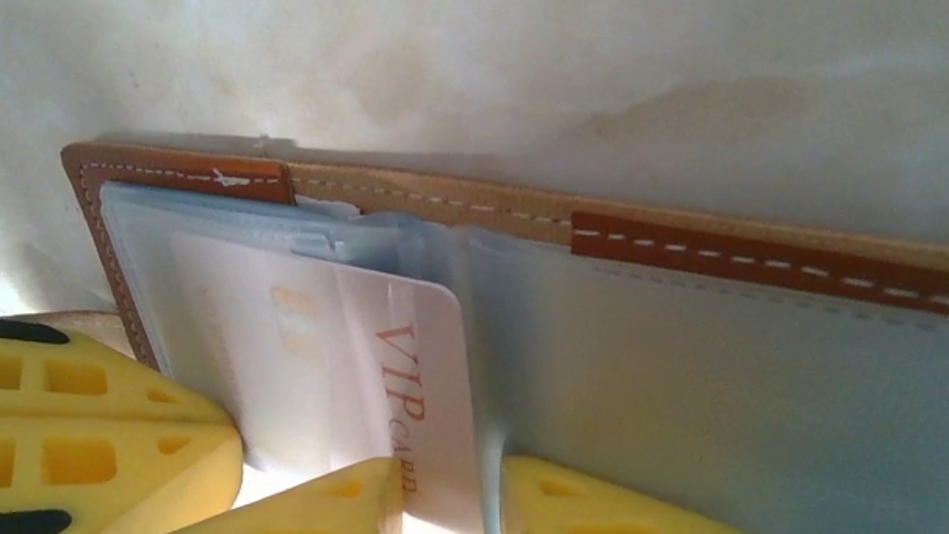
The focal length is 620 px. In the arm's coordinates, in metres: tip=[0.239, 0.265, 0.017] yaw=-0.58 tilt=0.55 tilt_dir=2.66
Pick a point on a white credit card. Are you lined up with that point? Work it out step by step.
White credit card: at (342, 364)
Going straight down, the gripper lands at: (452, 485)
Gap right in the image ≈ -0.018 m
Gap up in the image ≈ 0.018 m
Image right, in the arm's axes = (cos(yaw), sin(yaw)) = (cos(-0.58), sin(-0.58)) = (0.836, -0.548)
Image up, in the arm's axes = (-sin(yaw), cos(yaw)) = (0.548, 0.836)
Move = gap right · image right + gap up · image up = -0.018 · (0.836, -0.548) + 0.018 · (0.548, 0.836) = (-0.005, 0.025) m
Goal = tip + move = (0.239, 0.265) + (-0.005, 0.025) = (0.234, 0.290) m
Length of the move = √((-0.005)² + 0.025²) = 0.025 m
Lined up (within 0.02 m)? 0.025 ≥ 0.02, so no
